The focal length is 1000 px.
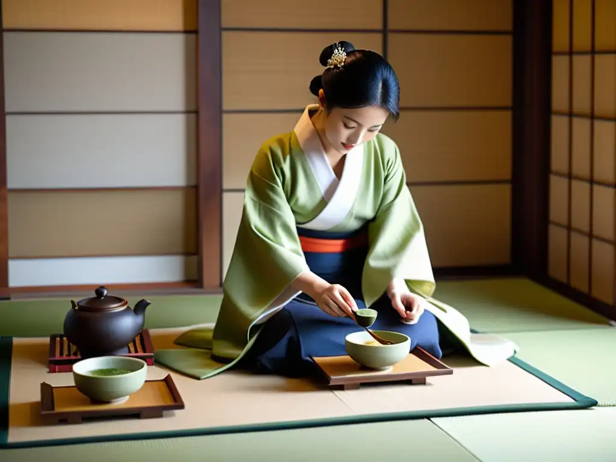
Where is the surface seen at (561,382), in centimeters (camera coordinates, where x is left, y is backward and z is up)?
(-91, -357, -54)

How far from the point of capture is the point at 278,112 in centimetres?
543

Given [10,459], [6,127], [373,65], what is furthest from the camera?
[6,127]

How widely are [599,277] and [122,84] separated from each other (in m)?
2.66

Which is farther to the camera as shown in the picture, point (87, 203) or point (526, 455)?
point (87, 203)

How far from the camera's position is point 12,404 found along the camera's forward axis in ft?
10.8

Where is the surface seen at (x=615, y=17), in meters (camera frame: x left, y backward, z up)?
(-1.47, -4.77, 1.02)

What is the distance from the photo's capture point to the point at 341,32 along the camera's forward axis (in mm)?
5465

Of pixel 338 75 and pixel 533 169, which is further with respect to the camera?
pixel 533 169

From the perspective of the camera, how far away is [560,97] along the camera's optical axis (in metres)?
5.46

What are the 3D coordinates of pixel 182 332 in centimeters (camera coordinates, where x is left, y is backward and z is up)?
(55, -435, -44)

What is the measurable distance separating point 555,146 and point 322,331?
244cm

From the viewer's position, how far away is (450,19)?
5625mm

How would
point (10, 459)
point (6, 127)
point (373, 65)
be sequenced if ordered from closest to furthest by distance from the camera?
1. point (10, 459)
2. point (373, 65)
3. point (6, 127)

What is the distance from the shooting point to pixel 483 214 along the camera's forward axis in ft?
19.2

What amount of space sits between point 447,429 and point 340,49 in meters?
1.39

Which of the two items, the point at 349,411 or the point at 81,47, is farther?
the point at 81,47

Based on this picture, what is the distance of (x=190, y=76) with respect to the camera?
17.5 ft

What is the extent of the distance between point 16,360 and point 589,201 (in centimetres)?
295

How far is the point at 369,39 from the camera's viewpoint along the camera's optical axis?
5504 mm

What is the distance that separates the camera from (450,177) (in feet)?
18.9

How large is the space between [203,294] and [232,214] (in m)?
0.48

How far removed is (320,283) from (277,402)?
1.58 feet
